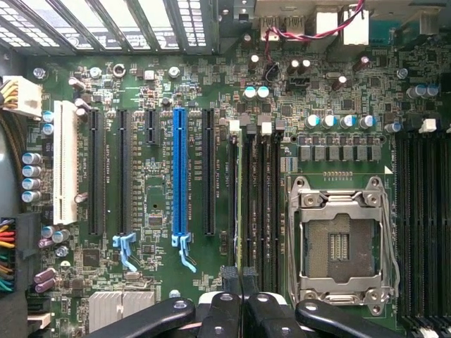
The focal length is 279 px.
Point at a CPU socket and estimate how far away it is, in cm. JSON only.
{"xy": [339, 243], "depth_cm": 20.3}
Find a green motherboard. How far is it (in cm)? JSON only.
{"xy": [156, 281], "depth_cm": 20.4}
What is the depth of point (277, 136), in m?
0.195
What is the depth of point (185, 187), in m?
0.200
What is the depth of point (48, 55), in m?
0.204
